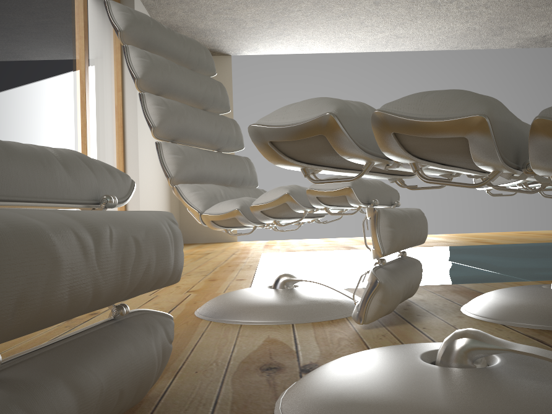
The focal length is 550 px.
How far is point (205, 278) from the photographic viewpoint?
2731 millimetres

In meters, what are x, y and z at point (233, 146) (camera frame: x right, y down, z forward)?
(-0.16, -0.22, 2.04)

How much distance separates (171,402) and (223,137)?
120 centimetres

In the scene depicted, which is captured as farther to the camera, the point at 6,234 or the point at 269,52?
the point at 269,52

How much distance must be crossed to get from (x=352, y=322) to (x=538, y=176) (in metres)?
0.92

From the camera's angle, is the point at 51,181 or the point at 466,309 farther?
the point at 466,309

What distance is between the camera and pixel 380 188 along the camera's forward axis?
64.6 inches

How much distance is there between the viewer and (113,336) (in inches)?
29.3

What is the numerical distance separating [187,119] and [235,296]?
22.4 inches

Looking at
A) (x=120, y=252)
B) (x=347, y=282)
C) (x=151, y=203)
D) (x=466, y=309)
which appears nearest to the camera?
(x=120, y=252)

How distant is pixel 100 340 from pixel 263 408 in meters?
0.26

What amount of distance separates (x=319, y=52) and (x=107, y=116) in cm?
345

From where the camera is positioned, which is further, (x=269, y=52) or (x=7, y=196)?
(x=269, y=52)

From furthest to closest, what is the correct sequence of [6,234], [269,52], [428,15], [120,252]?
1. [269,52]
2. [428,15]
3. [120,252]
4. [6,234]

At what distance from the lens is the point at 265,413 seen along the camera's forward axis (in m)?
0.80

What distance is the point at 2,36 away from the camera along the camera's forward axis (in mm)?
2866

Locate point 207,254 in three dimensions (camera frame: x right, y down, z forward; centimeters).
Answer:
(-59, 40, 473)

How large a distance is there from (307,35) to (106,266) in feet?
20.6

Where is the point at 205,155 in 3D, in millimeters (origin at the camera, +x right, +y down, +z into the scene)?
(-220, -161, 1729)

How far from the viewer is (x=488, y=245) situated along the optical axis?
449cm

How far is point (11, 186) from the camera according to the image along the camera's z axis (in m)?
0.62

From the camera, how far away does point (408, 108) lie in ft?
1.85

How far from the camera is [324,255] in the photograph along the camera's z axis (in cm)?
397
